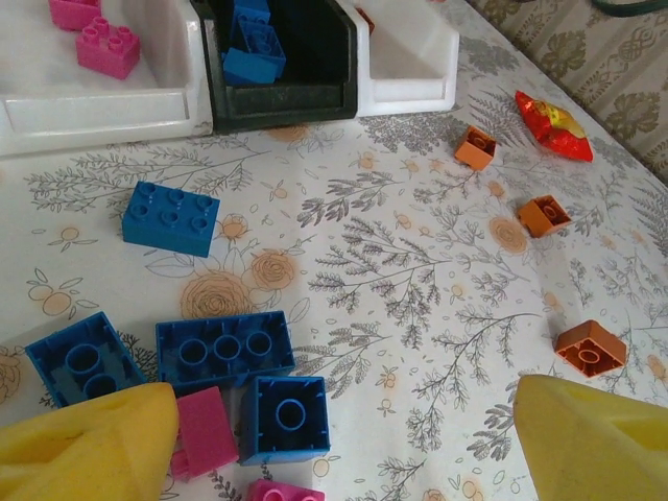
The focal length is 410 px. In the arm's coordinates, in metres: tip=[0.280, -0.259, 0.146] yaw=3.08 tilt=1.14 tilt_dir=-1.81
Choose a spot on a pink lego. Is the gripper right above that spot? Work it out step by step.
Pink lego: at (204, 434)
Going straight down, the gripper lands at: (257, 474)
Gap right in the picture: about -0.026 m
Gap up in the picture: about 0.011 m
Picture right, in the arm's axes = (cos(yaw), sin(yaw)) = (cos(3.08), sin(3.08)) = (-0.998, 0.062)
Picture up, in the arm's axes = (-sin(yaw), cos(yaw)) = (-0.062, -0.998)
Move = gap right * picture right + gap up * picture up = -0.026 * (-0.998, 0.062) + 0.011 * (-0.062, -0.998) = (0.025, -0.013) m
New position = tip + move = (0.280, -0.259) + (0.025, -0.013) = (0.305, -0.272) m
Distance to move = sqrt(0.025^2 + (-0.013)^2) = 0.028 m
Lined up (within 0.02 m)? 0.028 >= 0.02, so no
